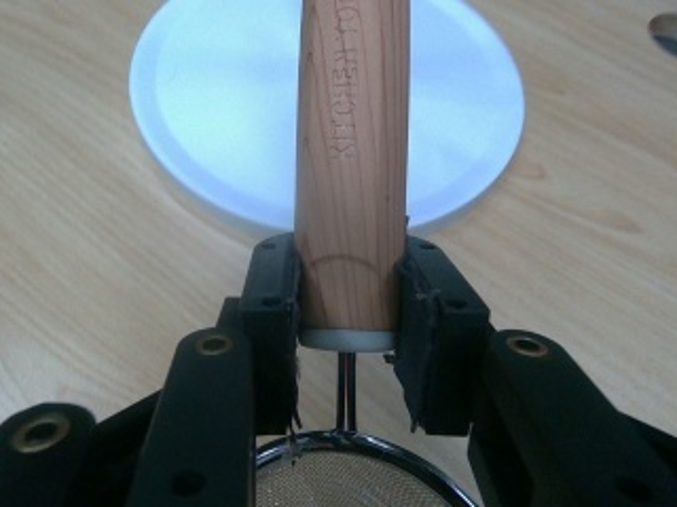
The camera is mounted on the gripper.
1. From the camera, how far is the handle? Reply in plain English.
The handle has a depth from the camera of 0.094 m.
